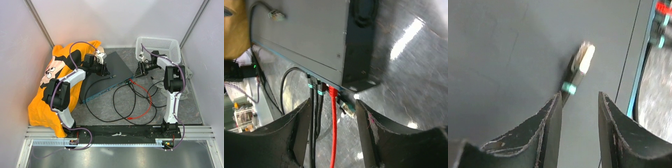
how far forward must the claw go to be level with the loose plug at pixel x=581, y=61
Answer: 56 mm.
